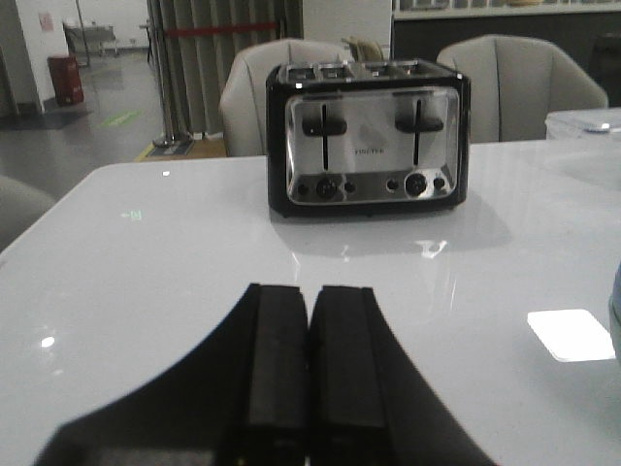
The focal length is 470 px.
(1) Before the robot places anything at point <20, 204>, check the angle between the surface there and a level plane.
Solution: 59°
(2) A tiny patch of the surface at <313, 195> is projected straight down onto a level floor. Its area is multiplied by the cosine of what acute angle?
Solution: 74°
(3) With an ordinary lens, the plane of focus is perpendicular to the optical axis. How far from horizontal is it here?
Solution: 65°
